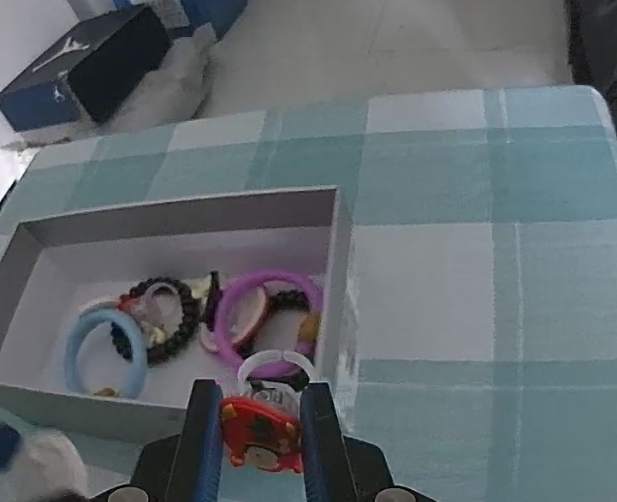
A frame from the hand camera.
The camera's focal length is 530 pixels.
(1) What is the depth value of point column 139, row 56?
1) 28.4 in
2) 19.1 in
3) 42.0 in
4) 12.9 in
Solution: 3) 42.0 in
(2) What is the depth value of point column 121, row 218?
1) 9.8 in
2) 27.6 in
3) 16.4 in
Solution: 1) 9.8 in
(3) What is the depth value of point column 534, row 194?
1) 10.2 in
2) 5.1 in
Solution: 1) 10.2 in
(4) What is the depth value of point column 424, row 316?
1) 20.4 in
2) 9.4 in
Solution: 2) 9.4 in
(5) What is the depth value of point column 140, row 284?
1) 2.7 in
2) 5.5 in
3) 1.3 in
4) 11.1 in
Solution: 4) 11.1 in
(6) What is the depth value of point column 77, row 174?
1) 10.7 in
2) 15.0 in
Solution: 2) 15.0 in
